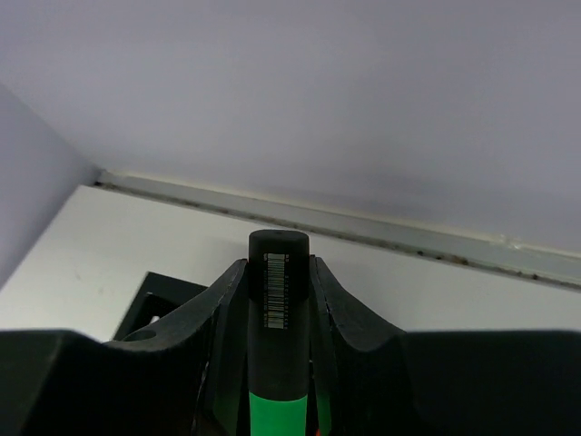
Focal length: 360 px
**what is distance of pixel [534, 309] to the camera
No need to be exact. Write numbers in words.**
Two hundred ninety-two millimetres

**what is distance of pixel [477, 16] to the camera
No need to be exact. Write numbers in words.**
One hundred eighty-four millimetres

**what is distance of pixel [503, 77] to the camera
No need to be exact. Write numbers in words.**
Two hundred six millimetres

**what is distance of pixel [189, 84] to the camera
No need to be exact. Write numbers in words.**
Three hundred twenty-four millimetres

**what is distance of pixel [345, 34] to the camera
No need to be exact. Write numbers in words.**
Two hundred twenty-two millimetres

**what is distance of pixel [196, 21] to the camera
No need to be exact. Write numbers in words.**
Two hundred fifty-seven millimetres

**Could you work out the distance between pixel [477, 16] and pixel [196, 21]? No need to be exact. Write numbers in words.**
One hundred eighty-five millimetres

